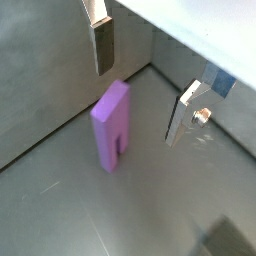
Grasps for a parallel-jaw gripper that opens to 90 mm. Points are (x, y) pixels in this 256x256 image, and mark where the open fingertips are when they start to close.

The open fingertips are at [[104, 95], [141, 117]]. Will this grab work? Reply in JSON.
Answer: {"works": true}

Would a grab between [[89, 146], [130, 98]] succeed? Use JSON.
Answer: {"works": true}

